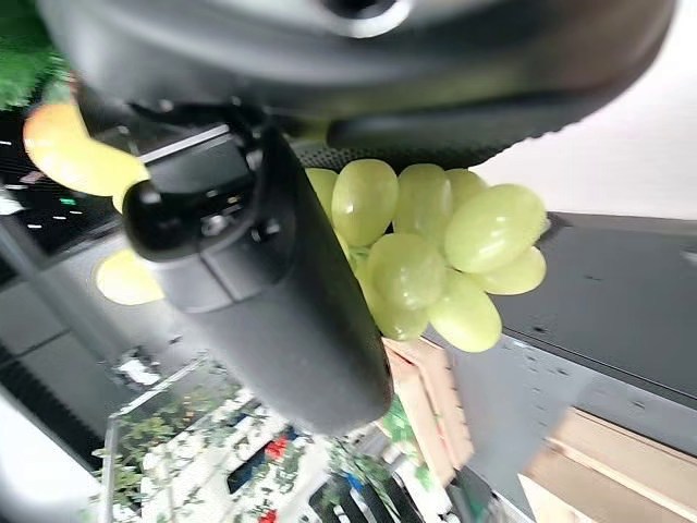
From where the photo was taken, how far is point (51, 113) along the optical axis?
7.8cm

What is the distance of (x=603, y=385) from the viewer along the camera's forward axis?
1.358ft

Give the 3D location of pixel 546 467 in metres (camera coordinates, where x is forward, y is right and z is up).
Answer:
(0.482, 0.292, -0.288)

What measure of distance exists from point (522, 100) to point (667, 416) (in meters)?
0.493

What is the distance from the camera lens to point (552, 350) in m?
0.476

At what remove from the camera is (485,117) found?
0.195ft

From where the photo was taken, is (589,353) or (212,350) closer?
(212,350)

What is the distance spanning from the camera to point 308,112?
5.6cm

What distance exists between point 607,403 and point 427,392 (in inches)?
14.93

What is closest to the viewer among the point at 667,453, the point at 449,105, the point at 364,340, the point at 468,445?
the point at 449,105

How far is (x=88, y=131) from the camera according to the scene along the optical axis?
5.1 centimetres

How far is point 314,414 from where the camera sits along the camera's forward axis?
86 mm

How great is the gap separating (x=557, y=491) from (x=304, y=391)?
555 millimetres

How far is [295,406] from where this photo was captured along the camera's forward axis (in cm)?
8.3

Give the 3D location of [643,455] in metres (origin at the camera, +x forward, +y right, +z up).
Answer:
(0.400, 0.364, -0.227)

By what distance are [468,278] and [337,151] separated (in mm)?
58

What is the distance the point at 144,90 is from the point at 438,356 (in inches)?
29.60

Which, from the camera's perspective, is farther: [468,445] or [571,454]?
[468,445]

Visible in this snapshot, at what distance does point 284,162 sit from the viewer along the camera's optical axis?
0.198 feet

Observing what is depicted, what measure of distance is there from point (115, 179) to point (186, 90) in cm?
4.8

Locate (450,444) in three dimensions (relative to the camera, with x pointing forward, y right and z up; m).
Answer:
(0.842, 0.264, -0.440)

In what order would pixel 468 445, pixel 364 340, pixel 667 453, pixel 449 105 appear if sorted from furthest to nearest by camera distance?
pixel 468 445 > pixel 667 453 > pixel 364 340 > pixel 449 105
